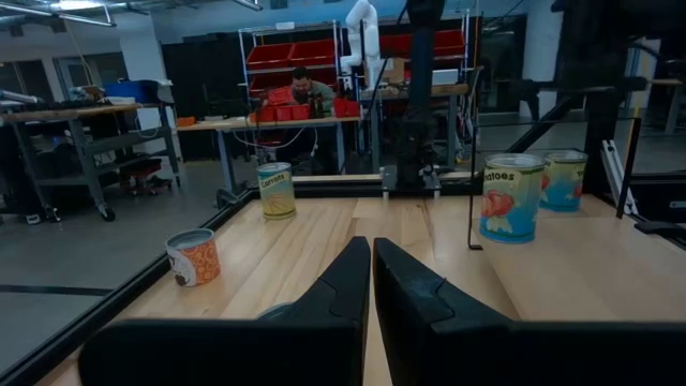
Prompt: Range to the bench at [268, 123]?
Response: That's 294.6 cm.

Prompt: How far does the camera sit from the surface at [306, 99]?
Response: It's about 306.9 cm away.

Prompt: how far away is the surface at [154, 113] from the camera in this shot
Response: The camera is 417.1 cm from the surface at [154, 113].

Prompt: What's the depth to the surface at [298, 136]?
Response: Close to 341.6 cm.

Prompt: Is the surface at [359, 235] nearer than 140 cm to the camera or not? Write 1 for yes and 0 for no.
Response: 1

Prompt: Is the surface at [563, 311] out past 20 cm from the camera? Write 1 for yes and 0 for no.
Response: 1

